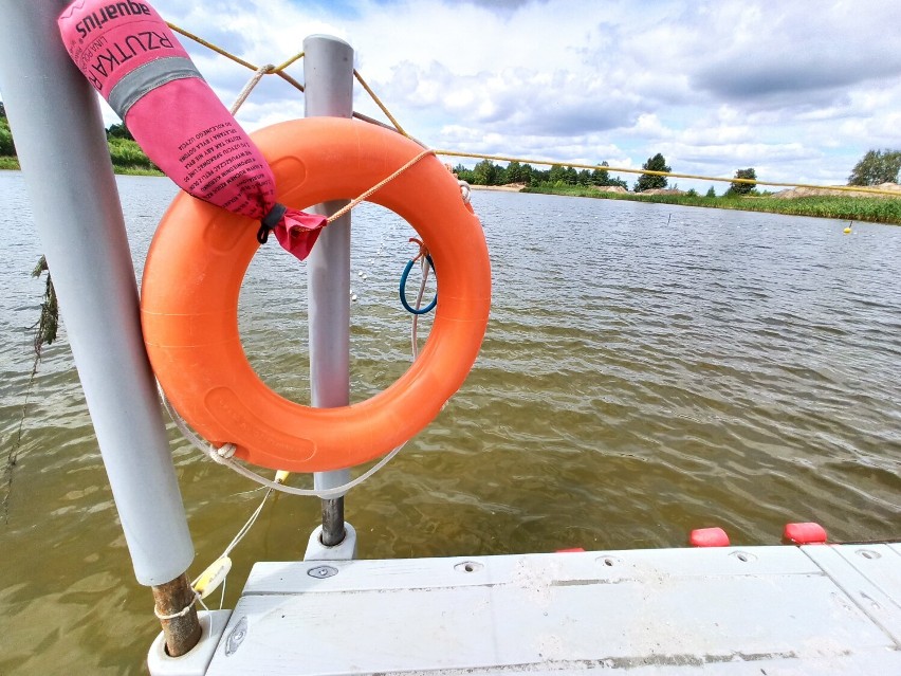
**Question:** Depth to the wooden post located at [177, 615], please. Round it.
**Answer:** 108 centimetres.

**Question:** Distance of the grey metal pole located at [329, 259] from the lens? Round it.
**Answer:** Looks like 122 centimetres.

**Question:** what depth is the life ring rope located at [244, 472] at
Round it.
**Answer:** About 116 centimetres.

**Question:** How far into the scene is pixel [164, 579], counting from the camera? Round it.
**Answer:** 106 centimetres.

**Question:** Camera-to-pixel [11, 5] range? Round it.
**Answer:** Close to 77 centimetres.

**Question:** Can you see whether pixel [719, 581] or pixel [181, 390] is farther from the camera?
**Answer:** The farther one is pixel [719, 581].

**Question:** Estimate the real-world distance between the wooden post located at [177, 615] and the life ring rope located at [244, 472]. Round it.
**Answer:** Around 29 centimetres.

